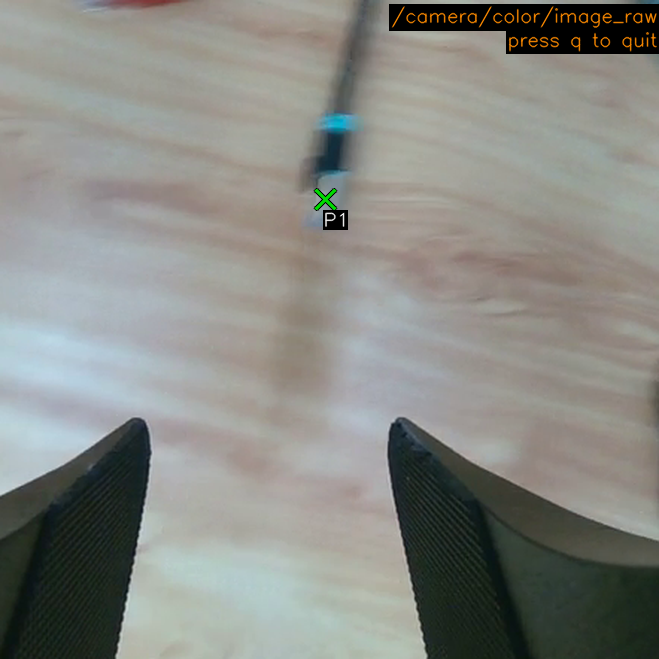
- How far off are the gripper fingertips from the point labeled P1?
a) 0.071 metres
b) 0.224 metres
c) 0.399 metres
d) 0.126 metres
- d) 0.126 metres
